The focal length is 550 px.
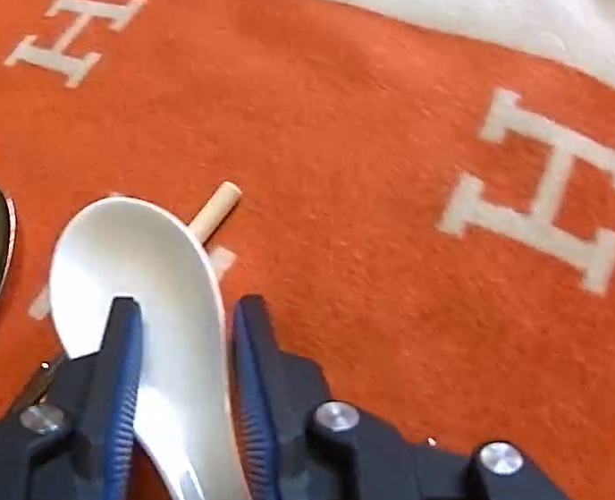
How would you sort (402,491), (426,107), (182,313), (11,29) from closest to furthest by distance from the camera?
1. (402,491)
2. (182,313)
3. (426,107)
4. (11,29)

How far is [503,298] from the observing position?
0.12 m

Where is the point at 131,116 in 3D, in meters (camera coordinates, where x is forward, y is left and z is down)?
(0.160, 0.054, -0.041)

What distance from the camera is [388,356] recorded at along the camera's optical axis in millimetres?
123

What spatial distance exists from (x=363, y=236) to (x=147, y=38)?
104mm

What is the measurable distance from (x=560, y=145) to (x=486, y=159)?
0.02m

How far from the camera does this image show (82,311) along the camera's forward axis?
0.12 meters

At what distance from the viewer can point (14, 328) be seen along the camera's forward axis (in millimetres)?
141

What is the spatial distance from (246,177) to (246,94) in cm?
2.8

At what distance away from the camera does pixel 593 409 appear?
4.32 inches

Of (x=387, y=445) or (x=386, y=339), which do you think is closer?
(x=387, y=445)

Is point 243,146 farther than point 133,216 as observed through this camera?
Yes

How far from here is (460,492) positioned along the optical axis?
76 millimetres

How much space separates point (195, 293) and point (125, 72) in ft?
0.29

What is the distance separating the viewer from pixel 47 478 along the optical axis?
0.223 ft

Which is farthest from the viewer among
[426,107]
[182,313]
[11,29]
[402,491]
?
[11,29]

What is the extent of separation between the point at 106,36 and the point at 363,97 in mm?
98

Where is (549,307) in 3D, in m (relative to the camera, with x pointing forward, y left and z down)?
(0.120, -0.057, 0.015)

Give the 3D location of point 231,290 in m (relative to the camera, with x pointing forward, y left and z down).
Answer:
(0.135, 0.019, 0.010)

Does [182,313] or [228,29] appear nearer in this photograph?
[182,313]

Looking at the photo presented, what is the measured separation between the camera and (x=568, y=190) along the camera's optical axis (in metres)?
0.13

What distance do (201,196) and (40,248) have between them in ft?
0.17

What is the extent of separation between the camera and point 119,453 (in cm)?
7.7
